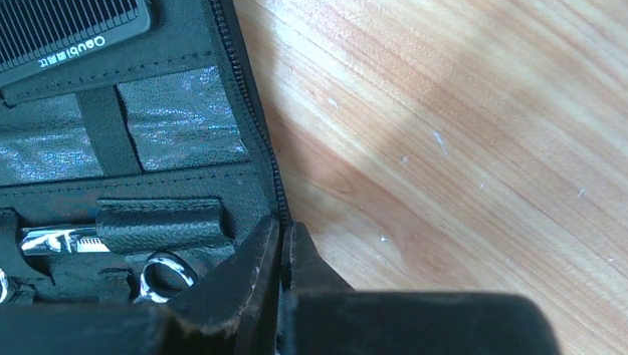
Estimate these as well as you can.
The point at (x=441, y=219) and the point at (x=501, y=37): which is further from the camera? Answer: the point at (x=441, y=219)
Of the point at (x=613, y=161) and the point at (x=4, y=3), which has the smaller depth? Answer: the point at (x=613, y=161)
What distance separates the point at (x=57, y=210) from the camera? Answer: approx. 17.7 centimetres
the depth at the point at (x=488, y=319)? Answer: approx. 3.3 centimetres
Estimate how far the point at (x=488, y=319) lies from the point at (x=501, y=37) in the physical scene. Answer: approx. 9.7 centimetres
